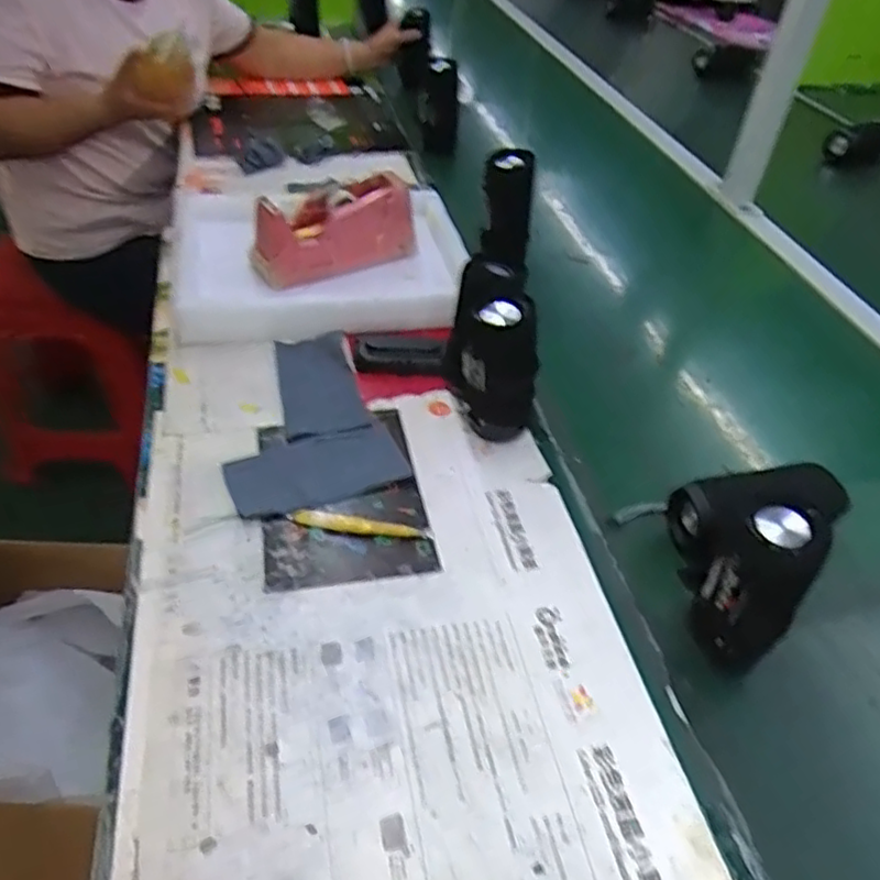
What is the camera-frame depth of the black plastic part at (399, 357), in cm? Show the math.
Edge pixels: (352, 353), (445, 357)
True size parallel to the image plane ≈ 10.4 cm
Apparent size = √((445 − 352)² + (357 − 353)²) = 93 px
Focal length ≈ 720 px
Depth = focal length × true size ÷ apparent size = 720 × 10.4 ÷ 93 = 80.5 cm
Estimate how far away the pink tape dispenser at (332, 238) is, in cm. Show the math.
Edge pixels: (251, 250), (412, 216)
True size parallel to the image plane ≈ 20.8 cm
Apparent size = √((412 − 251)² + (250 − 216)²) = 165 px
Depth = focal length × true size ÷ apparent size = 720 × 20.8 ÷ 165 = 90.8 cm
